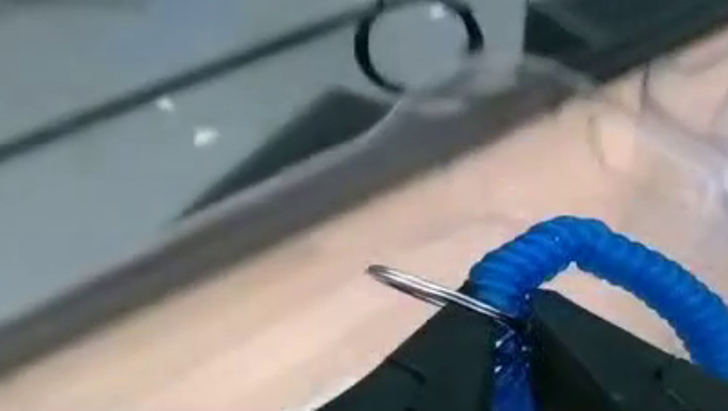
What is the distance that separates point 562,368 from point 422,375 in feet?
0.062

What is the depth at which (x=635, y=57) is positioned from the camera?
370mm

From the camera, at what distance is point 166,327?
30.3cm

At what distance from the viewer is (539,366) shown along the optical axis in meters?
0.085

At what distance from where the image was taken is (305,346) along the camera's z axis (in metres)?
0.288

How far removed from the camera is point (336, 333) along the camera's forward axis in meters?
0.289

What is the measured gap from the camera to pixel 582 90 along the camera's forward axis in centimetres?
36.0

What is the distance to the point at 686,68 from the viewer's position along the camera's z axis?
1.179ft

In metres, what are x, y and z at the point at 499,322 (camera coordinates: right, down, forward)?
(0.022, 0.019, 0.093)

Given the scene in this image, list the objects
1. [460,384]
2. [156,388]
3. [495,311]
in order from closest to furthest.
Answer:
[460,384] → [495,311] → [156,388]

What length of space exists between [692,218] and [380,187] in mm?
170

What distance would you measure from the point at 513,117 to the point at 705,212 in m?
0.122

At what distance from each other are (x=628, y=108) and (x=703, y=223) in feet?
0.292

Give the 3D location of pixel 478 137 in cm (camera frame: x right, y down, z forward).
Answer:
(6.9, -4.0, 34.9)

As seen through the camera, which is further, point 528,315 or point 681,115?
point 681,115

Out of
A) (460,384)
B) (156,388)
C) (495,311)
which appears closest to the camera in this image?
(460,384)

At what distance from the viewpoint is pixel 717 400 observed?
0.056 meters

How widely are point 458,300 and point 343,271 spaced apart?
0.215 meters

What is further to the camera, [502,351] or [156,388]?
[156,388]

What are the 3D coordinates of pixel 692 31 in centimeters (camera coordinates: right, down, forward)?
(22.3, -11.8, 37.9)

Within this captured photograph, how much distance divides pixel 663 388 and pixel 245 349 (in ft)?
0.828

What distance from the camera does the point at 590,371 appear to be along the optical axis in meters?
0.065

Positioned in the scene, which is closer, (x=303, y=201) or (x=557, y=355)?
(x=557, y=355)
